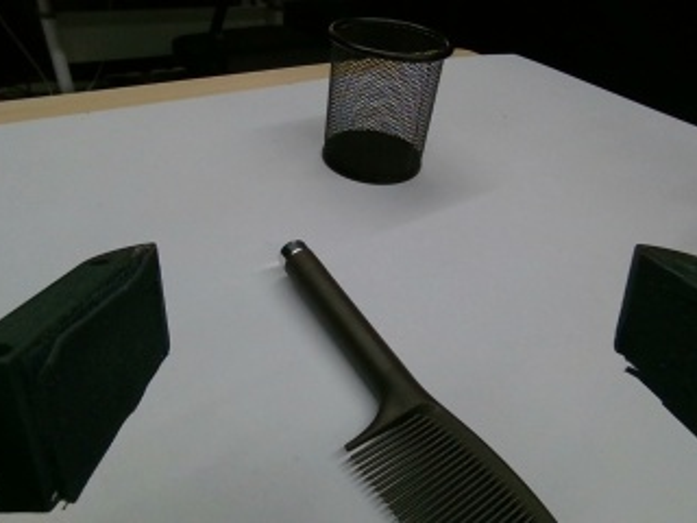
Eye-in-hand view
The direct distance between the comb at (390, 393) and the spot at (530, 75) works out to 58 centimetres.
From the spot at (608, 476) to the spot at (423, 408) it is 8 centimetres.
Along the camera's viewing axis, the comb at (390, 393) is 21 centimetres out.
The distance between the lens and the spot at (530, 75) is 64 centimetres.
The vector from the spot at (160, 35) to the spot at (591, 262) has a length of 166 centimetres.
